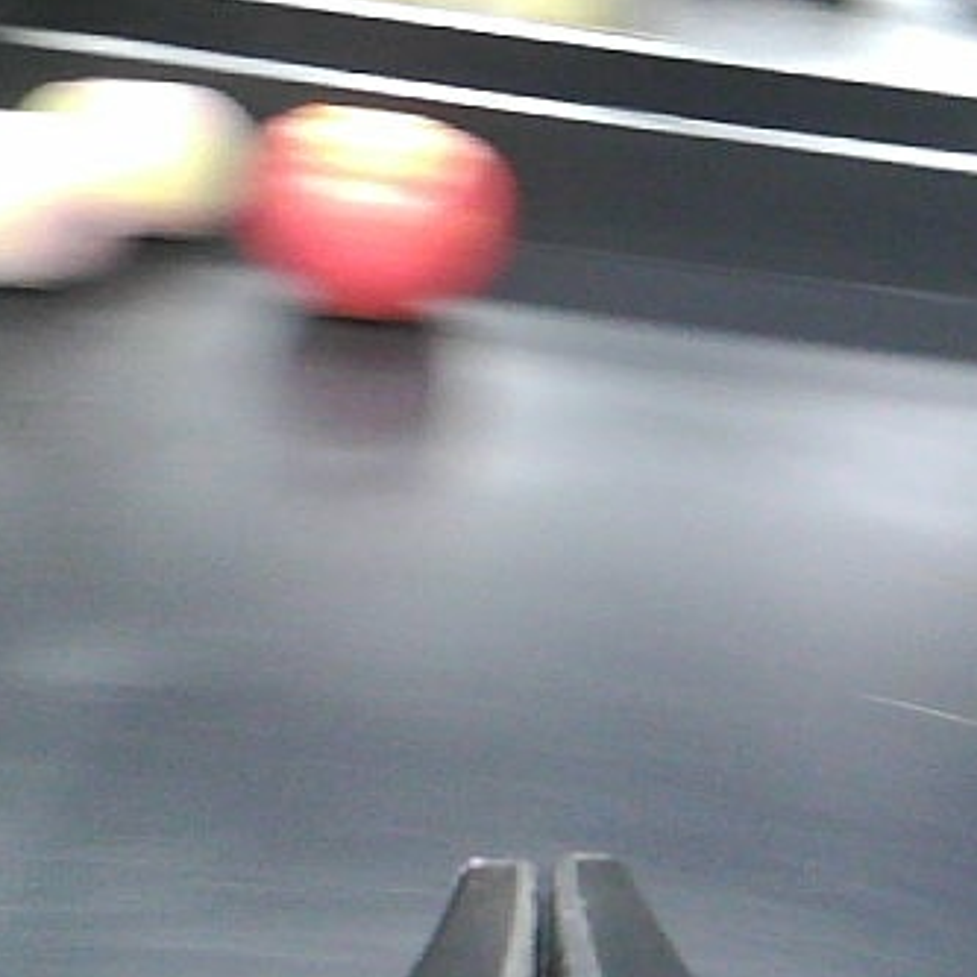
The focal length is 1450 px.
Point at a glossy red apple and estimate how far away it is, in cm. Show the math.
Position in the image: (379, 209)
Edge pixels: (364, 318), (390, 111)
Size in pixels = sqrt((390 - 364)**2 + (318 - 111)**2) = 209 px
Real size ~ 9.6 cm
Distance from the camera = focal length * real size / size in pixels = 1450 * 9.6 / 209 = 66.6 cm
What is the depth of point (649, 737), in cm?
48.7
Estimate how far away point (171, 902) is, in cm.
40.2
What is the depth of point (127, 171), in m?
0.704
